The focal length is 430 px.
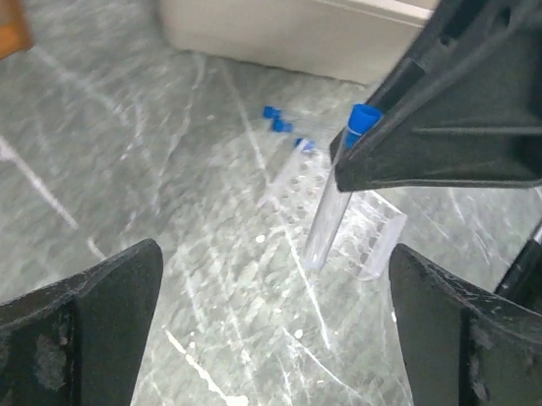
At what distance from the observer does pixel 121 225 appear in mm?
373

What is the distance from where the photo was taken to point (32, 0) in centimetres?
40.7

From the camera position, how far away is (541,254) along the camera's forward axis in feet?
1.639

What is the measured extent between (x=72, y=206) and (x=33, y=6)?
20.0cm

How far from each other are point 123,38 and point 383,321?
382mm

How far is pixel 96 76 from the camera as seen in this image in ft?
1.327

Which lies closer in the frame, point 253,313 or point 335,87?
point 253,313

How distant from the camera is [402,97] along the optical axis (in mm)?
156

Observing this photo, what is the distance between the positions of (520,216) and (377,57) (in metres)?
0.282

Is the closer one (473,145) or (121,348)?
(121,348)

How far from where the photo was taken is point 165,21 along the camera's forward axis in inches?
15.73

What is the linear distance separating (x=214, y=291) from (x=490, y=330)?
32.4 cm

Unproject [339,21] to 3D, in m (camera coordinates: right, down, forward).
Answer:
(0.061, -0.161, 0.371)

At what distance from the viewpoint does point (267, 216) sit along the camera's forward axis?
0.416m

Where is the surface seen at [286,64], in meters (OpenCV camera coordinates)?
(0.018, -0.150, 0.459)

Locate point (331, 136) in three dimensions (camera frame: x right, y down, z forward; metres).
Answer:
(0.067, -0.074, 0.466)

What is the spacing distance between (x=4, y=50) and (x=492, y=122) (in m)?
0.389

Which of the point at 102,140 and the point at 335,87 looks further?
the point at 335,87

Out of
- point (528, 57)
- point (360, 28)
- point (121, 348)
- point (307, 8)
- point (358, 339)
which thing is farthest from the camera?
point (358, 339)

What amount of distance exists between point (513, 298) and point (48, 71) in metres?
0.537

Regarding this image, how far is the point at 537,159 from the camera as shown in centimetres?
15.5

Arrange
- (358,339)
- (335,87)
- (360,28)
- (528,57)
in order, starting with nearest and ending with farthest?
(528,57) → (360,28) → (358,339) → (335,87)

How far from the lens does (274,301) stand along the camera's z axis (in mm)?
394
